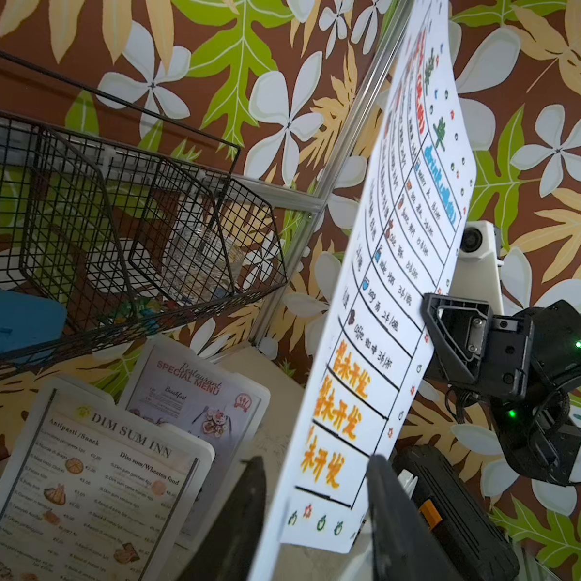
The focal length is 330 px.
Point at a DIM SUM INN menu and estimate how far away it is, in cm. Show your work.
Pixel: (101, 481)
Edge pixels: (4, 473), (170, 550)
Apparent size = √((170 − 4)² + (550 − 473)²) = 183 px
True size ≈ 16.6 cm
Depth = focal length × true size / apparent size = 330 × 16.6 / 183 = 29.9 cm
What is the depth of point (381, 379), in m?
0.194
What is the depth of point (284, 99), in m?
0.517
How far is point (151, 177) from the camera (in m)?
0.354
